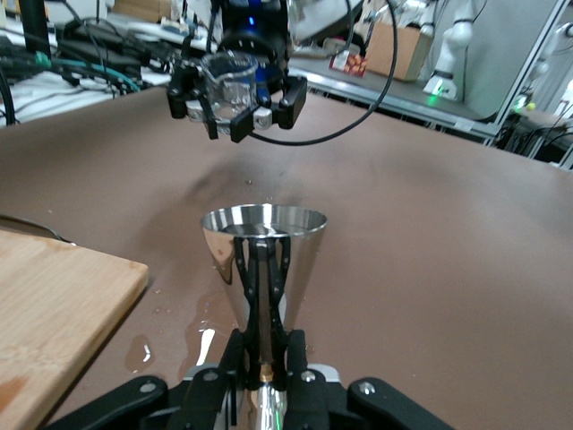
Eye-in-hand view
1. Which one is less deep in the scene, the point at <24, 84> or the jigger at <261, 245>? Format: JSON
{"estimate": "jigger at <261, 245>"}
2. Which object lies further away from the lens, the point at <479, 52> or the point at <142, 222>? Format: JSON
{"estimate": "point at <479, 52>"}
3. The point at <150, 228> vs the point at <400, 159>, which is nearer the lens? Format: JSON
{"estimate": "point at <150, 228>"}
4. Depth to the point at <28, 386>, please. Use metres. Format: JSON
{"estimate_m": 0.172}
